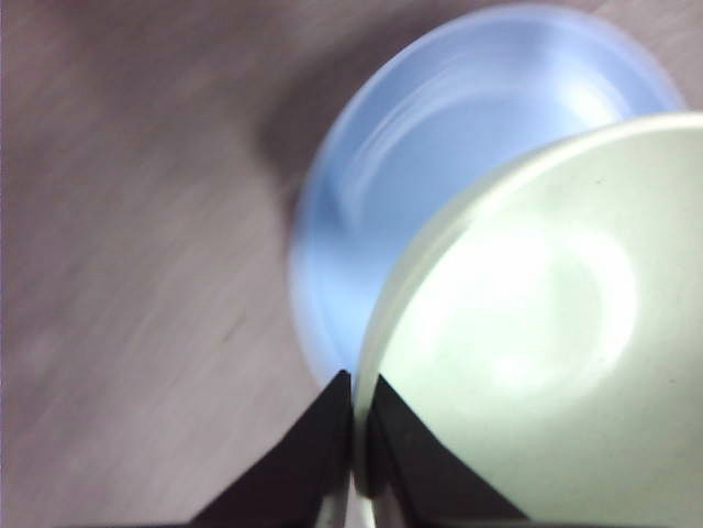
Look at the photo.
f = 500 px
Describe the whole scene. Seen from above, a pale, greenish-white round dish is at the right, with its rim between dark gripper fingers at the bottom. It partly covers a light blue round dish resting on a blurry brownish surface. Light reflects off both dishes.
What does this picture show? A pale green dish is held by dark gripper fingers above a blue dish on a brownish surface.
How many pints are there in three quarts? There are six pints in three quarts.
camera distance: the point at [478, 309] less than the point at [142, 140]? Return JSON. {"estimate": true}
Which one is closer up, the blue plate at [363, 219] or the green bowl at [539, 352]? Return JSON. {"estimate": "green bowl"}
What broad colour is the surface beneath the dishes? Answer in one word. Brown
